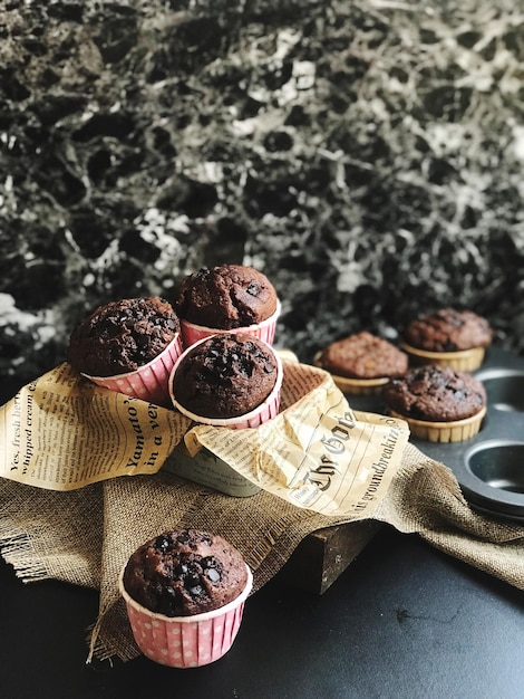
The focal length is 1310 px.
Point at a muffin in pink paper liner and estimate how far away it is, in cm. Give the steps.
Pixel: (185, 596)
Opposite edges: (175, 667), (194, 530)
Apparent size = √((194 - 175)² + (667 - 530)²) = 138 px
Actual size ≈ 7.3 cm
Distance = focal length × actual size / apparent size = 1310 × 7.3 / 138 = 69.3 cm
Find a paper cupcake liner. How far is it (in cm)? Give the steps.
Pixel: (185, 631)
Opposite edges: (133, 634), (239, 628)
Apparent size = √((239 - 133)² + (634 - 628)²) = 106 px
Actual size ≈ 5.6 cm
Distance = focal length × actual size / apparent size = 1310 × 5.6 / 106 = 69.2 cm
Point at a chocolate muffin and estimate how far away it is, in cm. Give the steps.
Pixel: (185, 573)
Opposite edges: (123, 577), (246, 568)
Apparent size = √((246 - 123)² + (577 - 568)²) = 123 px
Actual size ≈ 6.6 cm
Distance = focal length × actual size / apparent size = 1310 × 6.6 / 123 = 70.3 cm
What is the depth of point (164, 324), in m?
0.808
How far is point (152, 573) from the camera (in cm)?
69.7
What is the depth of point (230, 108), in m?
0.935
